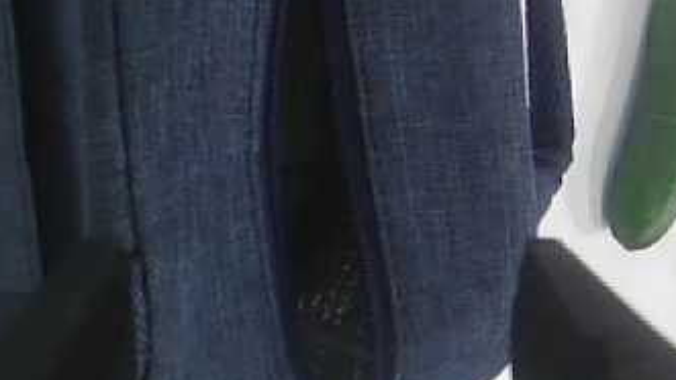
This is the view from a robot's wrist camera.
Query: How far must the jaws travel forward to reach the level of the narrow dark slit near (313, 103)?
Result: 10.9 cm
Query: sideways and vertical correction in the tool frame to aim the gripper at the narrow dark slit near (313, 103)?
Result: left: 0.2 cm, down: 2.2 cm
